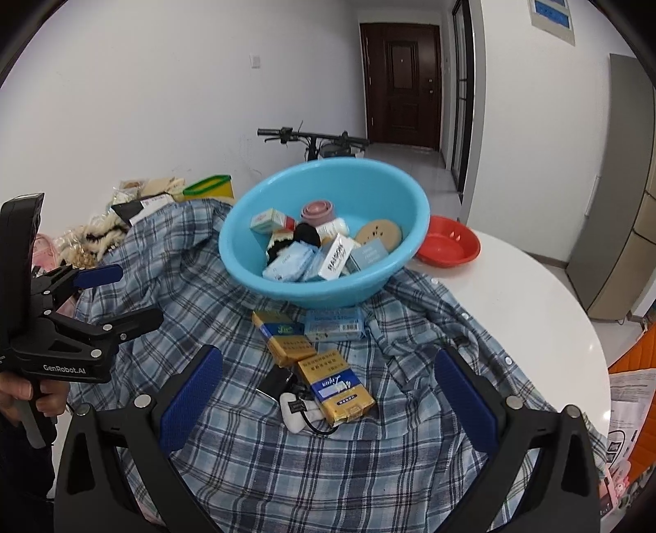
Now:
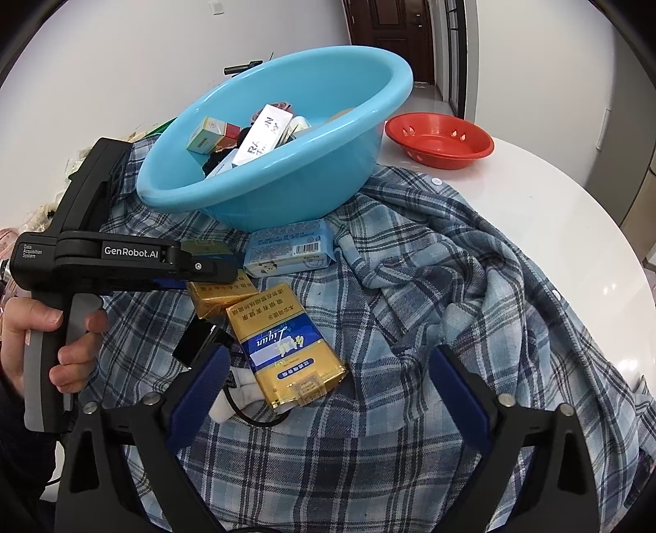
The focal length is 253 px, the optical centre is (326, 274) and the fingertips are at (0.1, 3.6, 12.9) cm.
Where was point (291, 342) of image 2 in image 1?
[343, 385]
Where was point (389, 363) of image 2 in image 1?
[399, 397]
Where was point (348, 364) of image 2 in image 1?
[375, 398]
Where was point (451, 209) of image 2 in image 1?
[441, 306]
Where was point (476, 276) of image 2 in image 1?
[452, 350]
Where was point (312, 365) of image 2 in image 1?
[356, 398]
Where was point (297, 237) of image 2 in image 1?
[342, 318]
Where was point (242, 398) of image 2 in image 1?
[309, 417]
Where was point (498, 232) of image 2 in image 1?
[468, 323]
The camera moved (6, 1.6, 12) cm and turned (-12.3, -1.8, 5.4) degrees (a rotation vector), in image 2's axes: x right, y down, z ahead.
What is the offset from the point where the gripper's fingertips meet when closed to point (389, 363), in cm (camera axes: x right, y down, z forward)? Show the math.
In image 1: (399, 397)
Lens distortion: too large to triangulate
Estimated depth ≈ 14.4 cm
Right of the camera ≈ 3.8 cm
Down from the camera ≈ 5.4 cm
From the fingertips = (right, down, depth) − fingertips = (3.8, 5.4, 14.4) − (0.1, 3.6, 12.9) = (3.7, 1.8, 1.5) cm
Between the fingers? no
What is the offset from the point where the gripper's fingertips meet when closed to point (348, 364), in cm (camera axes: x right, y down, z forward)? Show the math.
In image 1: (375, 398)
Lens distortion: too large to triangulate
Estimated depth ≈ 16.3 cm
Right of the camera ≈ 1.5 cm
Down from the camera ≈ 6.1 cm
From the fingertips = (right, down, depth) − fingertips = (1.5, 6.1, 16.3) − (0.1, 3.6, 12.9) = (1.4, 2.5, 3.4) cm
Between the fingers? no
